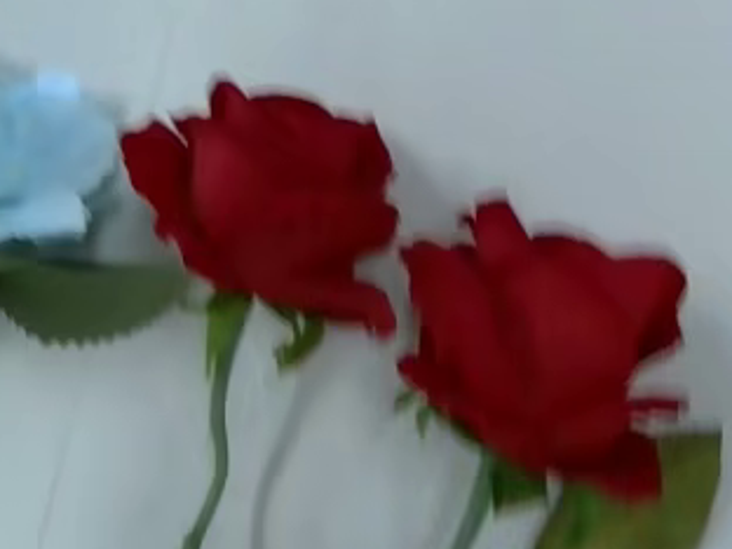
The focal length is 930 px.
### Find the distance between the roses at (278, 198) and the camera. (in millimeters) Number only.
252

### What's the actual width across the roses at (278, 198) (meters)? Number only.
0.080

